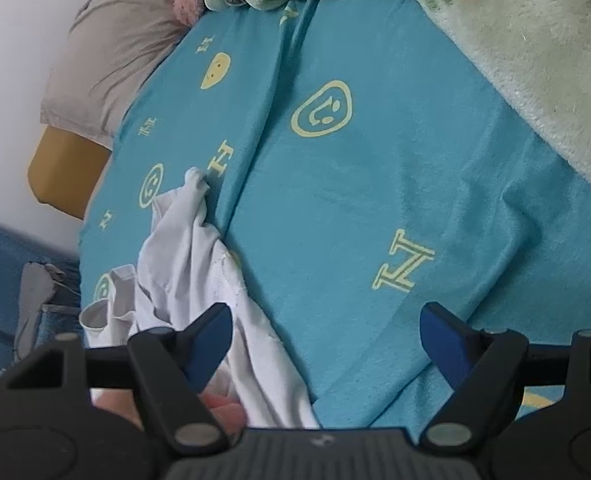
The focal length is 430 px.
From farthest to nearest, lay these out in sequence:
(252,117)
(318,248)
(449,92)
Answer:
(252,117) → (318,248) → (449,92)

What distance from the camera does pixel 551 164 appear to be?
0.663 feet

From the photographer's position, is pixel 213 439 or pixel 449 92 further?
pixel 449 92

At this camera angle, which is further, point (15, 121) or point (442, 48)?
point (15, 121)

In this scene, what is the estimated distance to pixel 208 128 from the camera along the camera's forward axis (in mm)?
553

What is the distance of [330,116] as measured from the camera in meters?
0.385

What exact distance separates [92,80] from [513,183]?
3.064 ft

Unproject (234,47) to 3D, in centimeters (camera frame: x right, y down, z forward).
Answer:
(-9.8, -29.3, 61.0)

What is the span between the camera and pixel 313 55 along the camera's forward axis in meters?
0.442

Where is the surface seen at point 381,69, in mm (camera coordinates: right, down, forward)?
(74, -148, 348)

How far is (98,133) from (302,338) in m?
0.848

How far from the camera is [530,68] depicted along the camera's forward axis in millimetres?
184

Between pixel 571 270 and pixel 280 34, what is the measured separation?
0.411 meters

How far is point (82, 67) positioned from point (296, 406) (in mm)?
926

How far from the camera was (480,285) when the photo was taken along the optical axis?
0.203m

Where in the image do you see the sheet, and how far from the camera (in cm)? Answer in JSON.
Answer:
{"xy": [376, 198], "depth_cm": 29.8}

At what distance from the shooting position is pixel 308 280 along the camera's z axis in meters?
0.311

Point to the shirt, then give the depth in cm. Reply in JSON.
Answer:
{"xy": [197, 267], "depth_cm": 37.3}

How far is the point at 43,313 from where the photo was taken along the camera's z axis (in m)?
0.947
